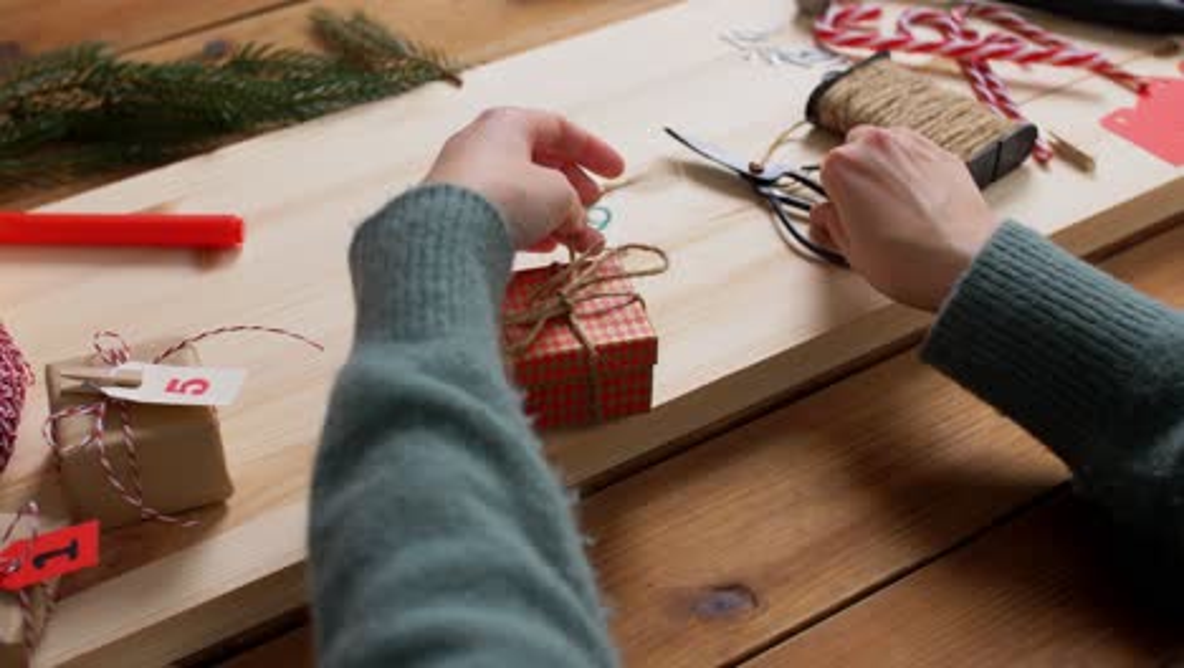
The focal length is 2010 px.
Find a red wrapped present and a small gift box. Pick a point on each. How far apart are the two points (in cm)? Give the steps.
Red wrapped present: pixel (583, 337), depth: about 87.2 cm
Small gift box: pixel (150, 459), depth: about 83.0 cm
Gap across the image: about 18.5 cm
Depth gap = 87.2 - 83.0 = 4.2 cm
Straight-line distance = sqrt(gap across the image^2 + depth gap^2) = sqrt(18.5^2 + 4.2^2) = 19.0 cm
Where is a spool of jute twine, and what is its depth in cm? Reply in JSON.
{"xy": [922, 115], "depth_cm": 101.4}
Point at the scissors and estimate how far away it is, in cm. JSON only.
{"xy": [772, 191], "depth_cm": 101.4}
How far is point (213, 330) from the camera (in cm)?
94.8
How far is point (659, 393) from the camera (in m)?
0.913
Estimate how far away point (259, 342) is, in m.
0.941
